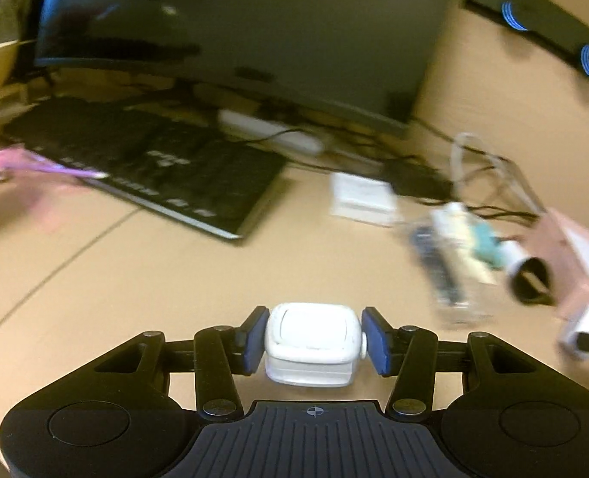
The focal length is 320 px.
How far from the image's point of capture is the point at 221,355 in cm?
8.6

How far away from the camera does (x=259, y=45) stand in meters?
0.340

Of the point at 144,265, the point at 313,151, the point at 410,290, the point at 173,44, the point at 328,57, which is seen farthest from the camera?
the point at 313,151

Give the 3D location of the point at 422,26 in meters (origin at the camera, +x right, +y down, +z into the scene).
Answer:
(0.138, -0.237, 0.280)

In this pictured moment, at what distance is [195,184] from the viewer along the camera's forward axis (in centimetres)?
27.5

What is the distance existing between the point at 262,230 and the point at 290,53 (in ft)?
0.705

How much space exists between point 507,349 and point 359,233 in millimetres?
259

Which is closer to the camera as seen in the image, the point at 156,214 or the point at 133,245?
the point at 133,245

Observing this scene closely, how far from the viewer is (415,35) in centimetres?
28.8

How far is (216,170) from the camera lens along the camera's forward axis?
0.957 ft

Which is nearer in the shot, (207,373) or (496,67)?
(207,373)

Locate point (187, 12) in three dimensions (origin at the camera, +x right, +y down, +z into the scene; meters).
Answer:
(-0.149, -0.301, 0.336)

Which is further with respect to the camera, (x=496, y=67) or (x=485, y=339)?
(x=496, y=67)

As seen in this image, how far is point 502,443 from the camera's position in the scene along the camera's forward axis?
0.042m

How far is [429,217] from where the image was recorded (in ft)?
1.299

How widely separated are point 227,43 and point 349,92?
0.169 metres

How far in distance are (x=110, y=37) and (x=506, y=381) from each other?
0.580 meters

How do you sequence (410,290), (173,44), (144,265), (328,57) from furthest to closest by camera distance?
(173,44)
(328,57)
(410,290)
(144,265)

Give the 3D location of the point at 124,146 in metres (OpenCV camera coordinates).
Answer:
(-0.179, -0.096, 0.294)

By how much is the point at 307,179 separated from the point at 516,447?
0.385m

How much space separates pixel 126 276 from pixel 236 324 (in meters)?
0.091

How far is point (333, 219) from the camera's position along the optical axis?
0.341 m

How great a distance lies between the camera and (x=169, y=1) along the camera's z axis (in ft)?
1.086
